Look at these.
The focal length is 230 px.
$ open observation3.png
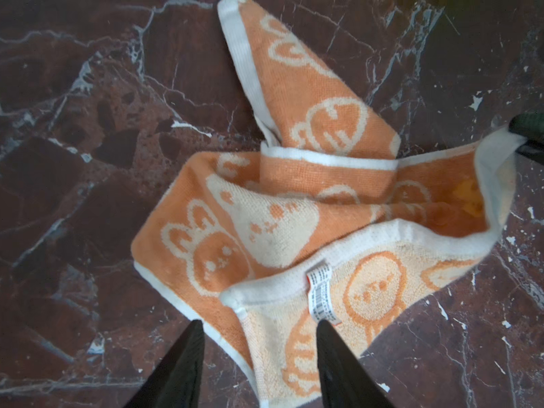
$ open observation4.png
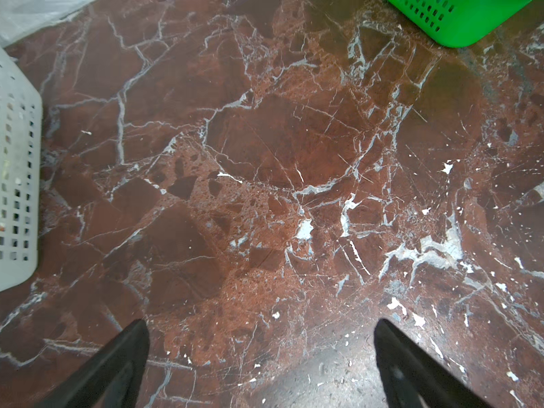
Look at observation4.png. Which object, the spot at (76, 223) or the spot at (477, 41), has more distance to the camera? the spot at (477, 41)
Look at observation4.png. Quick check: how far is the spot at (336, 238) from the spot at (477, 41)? 272 millimetres
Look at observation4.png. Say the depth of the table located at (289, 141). 245 millimetres
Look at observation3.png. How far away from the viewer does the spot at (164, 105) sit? 151 millimetres
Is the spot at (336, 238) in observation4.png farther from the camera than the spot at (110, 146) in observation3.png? yes
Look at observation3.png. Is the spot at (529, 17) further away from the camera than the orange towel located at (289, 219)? yes
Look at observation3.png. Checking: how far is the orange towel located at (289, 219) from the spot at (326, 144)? 54 millimetres
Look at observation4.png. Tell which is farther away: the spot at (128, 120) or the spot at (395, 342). the spot at (128, 120)
